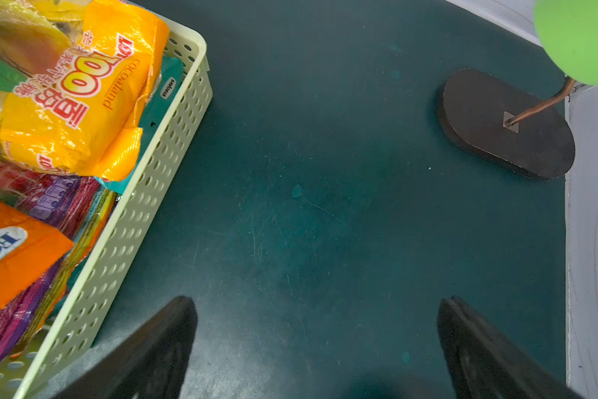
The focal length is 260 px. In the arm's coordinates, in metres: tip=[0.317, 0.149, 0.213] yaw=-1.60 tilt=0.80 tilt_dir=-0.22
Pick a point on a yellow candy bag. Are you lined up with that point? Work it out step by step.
Yellow candy bag: at (53, 51)
Where the gripper would land, going straight down: (278, 276)
Error right in the image ≈ -0.179 m
Error up in the image ≈ 0.150 m
Image right, in the arm's axes = (cos(yaw), sin(yaw)) = (cos(-1.60), sin(-1.60)) = (-0.029, -1.000)
Image up, in the arm's axes = (-sin(yaw), cos(yaw)) = (1.000, -0.029)
Move = error right × image right + error up × image up = -0.179 × (-0.029, -1.000) + 0.150 × (1.000, -0.029) = (0.155, 0.175) m
Target = tip + move = (0.317, 0.149) + (0.155, 0.175) = (0.472, 0.324) m
Distance to move = √(0.155² + 0.175²) = 0.234 m
Lined up (within 0.02 m)? 0.234 ≥ 0.02, so no
